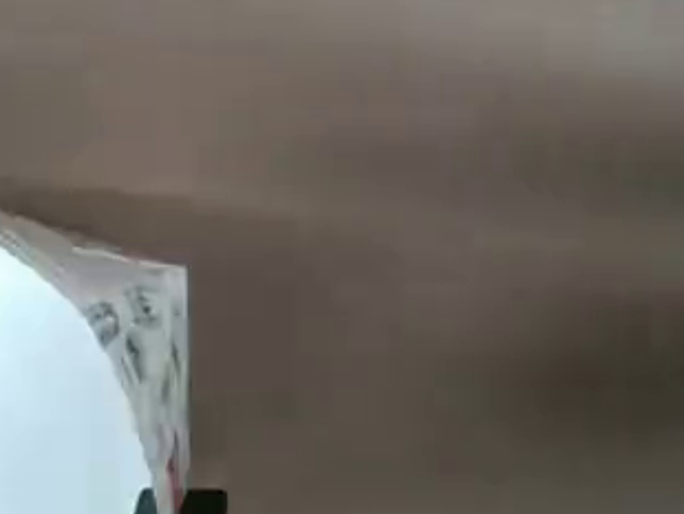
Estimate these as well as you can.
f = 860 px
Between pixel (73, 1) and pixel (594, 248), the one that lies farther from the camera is pixel (594, 248).
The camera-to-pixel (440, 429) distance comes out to 23 centimetres.
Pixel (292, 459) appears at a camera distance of 22 centimetres.
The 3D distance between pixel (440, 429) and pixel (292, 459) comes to 4 centimetres.
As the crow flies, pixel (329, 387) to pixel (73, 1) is 11 centimetres.
